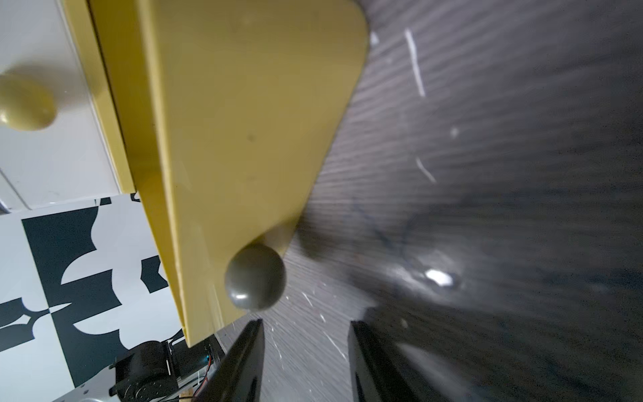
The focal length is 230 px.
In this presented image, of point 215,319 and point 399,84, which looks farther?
point 215,319

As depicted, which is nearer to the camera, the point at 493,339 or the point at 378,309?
the point at 493,339

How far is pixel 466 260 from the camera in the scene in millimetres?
59

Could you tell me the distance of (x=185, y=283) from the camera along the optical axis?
9.7cm

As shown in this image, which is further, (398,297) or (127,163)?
(127,163)

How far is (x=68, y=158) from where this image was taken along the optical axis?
17.2 centimetres

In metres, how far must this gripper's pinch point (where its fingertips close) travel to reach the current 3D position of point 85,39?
0.200

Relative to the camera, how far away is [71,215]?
563 millimetres

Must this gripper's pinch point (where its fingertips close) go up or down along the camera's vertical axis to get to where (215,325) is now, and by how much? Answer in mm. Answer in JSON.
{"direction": "down", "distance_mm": 25}

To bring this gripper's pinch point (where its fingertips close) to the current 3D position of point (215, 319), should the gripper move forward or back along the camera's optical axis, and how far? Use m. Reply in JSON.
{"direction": "forward", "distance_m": 0.045}

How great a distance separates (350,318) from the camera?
4.02 inches

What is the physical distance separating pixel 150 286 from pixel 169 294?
0.056 meters

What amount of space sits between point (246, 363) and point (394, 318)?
0.176 ft

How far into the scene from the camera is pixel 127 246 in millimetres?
627

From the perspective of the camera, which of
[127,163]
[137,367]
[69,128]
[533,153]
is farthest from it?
[137,367]

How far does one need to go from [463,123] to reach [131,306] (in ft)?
2.766

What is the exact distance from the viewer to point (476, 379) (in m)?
0.063

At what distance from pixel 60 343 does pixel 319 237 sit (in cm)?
82.0

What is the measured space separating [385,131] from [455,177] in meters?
0.023

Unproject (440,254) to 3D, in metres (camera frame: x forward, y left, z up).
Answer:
(0.064, -0.037, -0.014)

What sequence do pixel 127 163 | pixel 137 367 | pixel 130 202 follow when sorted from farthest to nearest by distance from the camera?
pixel 130 202
pixel 137 367
pixel 127 163

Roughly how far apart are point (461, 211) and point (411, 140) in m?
0.022

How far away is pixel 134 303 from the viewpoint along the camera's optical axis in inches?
25.02

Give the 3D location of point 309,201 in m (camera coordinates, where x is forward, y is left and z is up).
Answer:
(0.107, 0.001, 0.000)

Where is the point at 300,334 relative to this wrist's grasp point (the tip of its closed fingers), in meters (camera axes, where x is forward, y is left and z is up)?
(0.053, 0.008, -0.030)

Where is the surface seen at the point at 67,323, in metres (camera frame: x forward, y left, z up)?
(0.557, 0.605, -0.282)

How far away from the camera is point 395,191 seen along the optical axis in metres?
0.070
